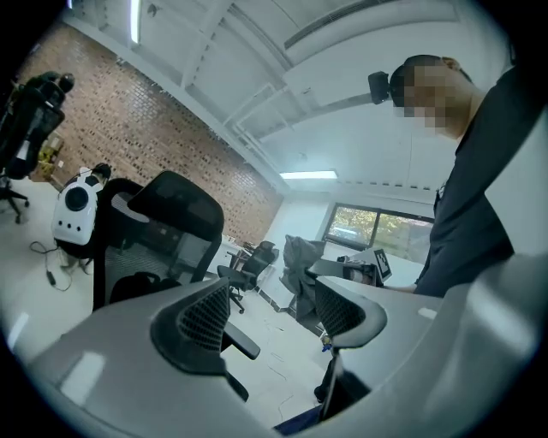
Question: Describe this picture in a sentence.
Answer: A tilted fisheye view of an office-like room shows two gripper fingers in front, mesh-backed chairs, a brick-patterned wall, and a person in dark clothing with a blurred face on the right.

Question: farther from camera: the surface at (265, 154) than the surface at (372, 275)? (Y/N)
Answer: Y.

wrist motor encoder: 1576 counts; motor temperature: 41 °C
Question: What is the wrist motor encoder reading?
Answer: 1576 counts

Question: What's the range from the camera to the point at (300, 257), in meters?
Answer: About 0.18 meters.

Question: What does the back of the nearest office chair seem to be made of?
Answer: It seems to be made of dark mesh stretched over a frame.

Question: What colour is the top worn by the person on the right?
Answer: Dark, black or navy

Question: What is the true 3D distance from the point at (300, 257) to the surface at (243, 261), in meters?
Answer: About 3.09 meters.

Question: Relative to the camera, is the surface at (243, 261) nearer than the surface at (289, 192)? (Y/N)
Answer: Y.

